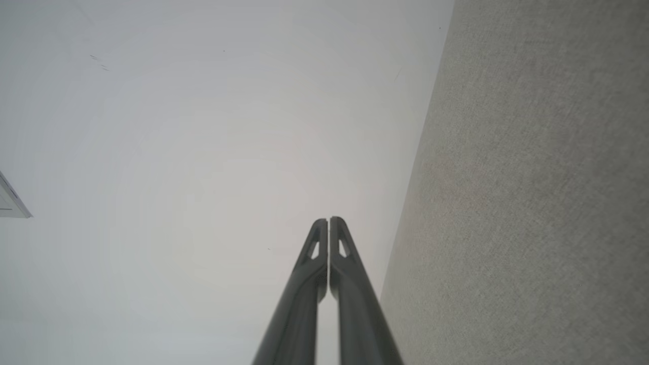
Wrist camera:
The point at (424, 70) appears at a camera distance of 0.483 metres.
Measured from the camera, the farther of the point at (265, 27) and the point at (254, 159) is the point at (254, 159).
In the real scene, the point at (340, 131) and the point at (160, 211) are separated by 0.474 metres, point to point.
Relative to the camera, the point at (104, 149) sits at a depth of 0.535 metres.
